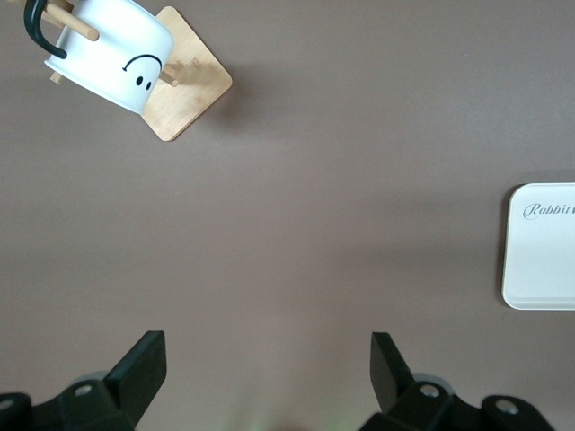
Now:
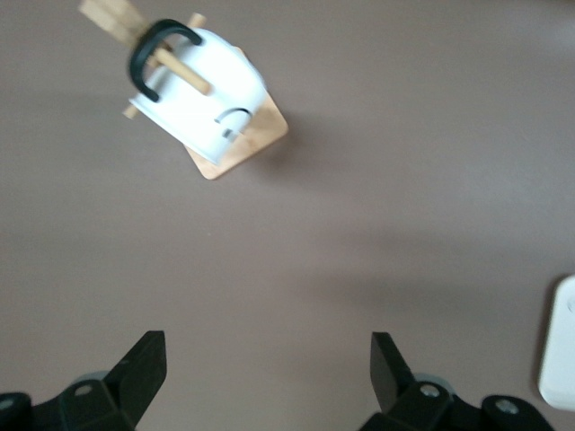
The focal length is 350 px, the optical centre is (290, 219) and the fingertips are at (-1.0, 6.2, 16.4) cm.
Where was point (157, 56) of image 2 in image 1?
[49, 11]
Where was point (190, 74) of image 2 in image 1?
[75, 22]
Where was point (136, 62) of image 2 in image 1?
[31, 20]
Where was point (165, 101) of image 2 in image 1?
[72, 56]
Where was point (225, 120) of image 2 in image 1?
[132, 67]
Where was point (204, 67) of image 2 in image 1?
[101, 18]
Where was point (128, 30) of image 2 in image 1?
out of view
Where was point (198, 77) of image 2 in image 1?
[84, 25]
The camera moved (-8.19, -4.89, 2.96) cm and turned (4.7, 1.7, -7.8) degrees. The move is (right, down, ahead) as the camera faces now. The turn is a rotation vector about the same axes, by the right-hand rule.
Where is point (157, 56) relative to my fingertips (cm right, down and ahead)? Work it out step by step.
In image 1: (49, 11)
Lens distortion: small
With the camera's turn undone = (49, 11) rotated by (-4.7, -1.7, 7.8) degrees = (73, 15)
Disparity in x = 73 - 157 = -84 px
Pixels from centre = 73 - 290 = -217 px
Depth = (focal length * move right - pixels from centre * move ahead) / disparity = (350 * (-8.19) - (-217) * 2.96) / (-84) = (-2866.5 - (-642.32)) / (-84) = -2224.18 / (-84) = 26.5 cm
Right of the camera: about -10.2 cm
Down from the camera: about -12.5 cm
Offset = (right, down, depth) - fingertips = (-10.2, -12.5, 26.5) - (-1.0, 6.2, 16.4) = (-9.2, -18.7, 10.1) cm
If I closed now, would that point be between the fingertips? no
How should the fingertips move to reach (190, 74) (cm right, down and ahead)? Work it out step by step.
In image 1: (75, 22)
Lens distortion: small
With the camera's turn undone = (75, 22) rotated by (-4.7, -1.7, 7.8) degrees = (97, 28)
Disparity in x = 97 - 190 = -93 px
Pixels from centre = 97 - 290 = -193 px
Depth = (focal length * move right - pixels from centre * move ahead) / disparity = (350 * (-8.19) - (-193) * 2.96) / (-93) = (-2866.5 - (-571.28)) / (-93) = -2295.22 / (-93) = 24.7 cm
Right of the camera: about -7.2 cm
Down from the camera: about -10.3 cm
Offset = (right, down, depth) - fingertips = (-7.2, -10.3, 24.7) - (-1.0, 6.2, 16.4) = (-6.2, -16.5, 8.3) cm
If I closed now, would that point be between the fingertips? no
